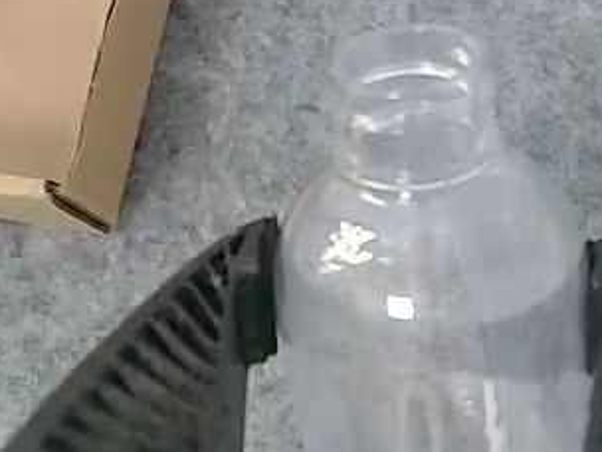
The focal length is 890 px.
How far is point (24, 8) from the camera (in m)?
0.28
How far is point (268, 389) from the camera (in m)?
0.25
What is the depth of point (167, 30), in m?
0.28
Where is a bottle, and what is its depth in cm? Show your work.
Location: (432, 284)
Edge pixels: (280, 316), (581, 304)
Apparent size = sqrt((581 - 280)^2 + (316 - 304)^2) = 301 px
True size ≈ 4.6 cm
Distance = focal length * true size / apparent size = 890 * 4.6 / 301 = 13.6 cm
